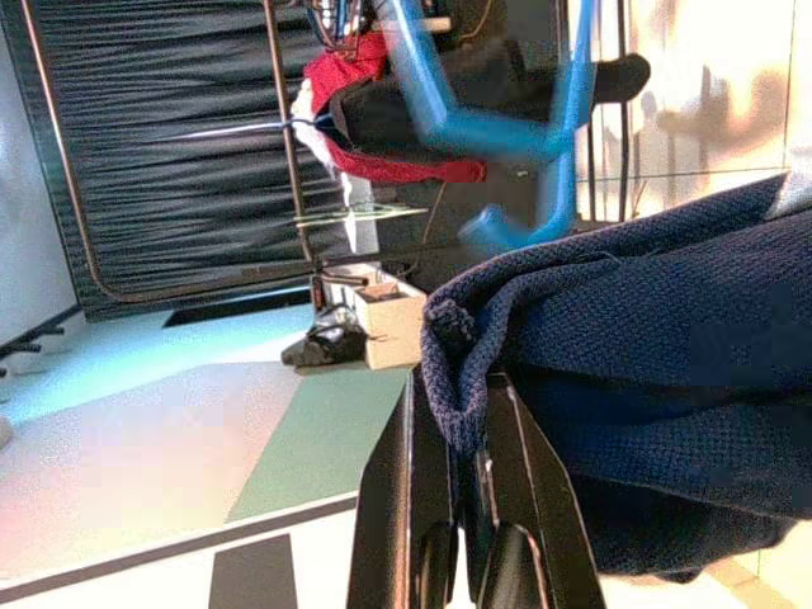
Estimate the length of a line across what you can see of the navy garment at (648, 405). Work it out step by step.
True size ≈ 7.0 cm
Edges: (599, 231), (696, 571)
Apparent size = √((696 - 599)² + (571 - 231)²) = 354 px
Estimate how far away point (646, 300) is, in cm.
8.8
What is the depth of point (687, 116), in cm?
103.9
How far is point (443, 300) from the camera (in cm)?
8.8
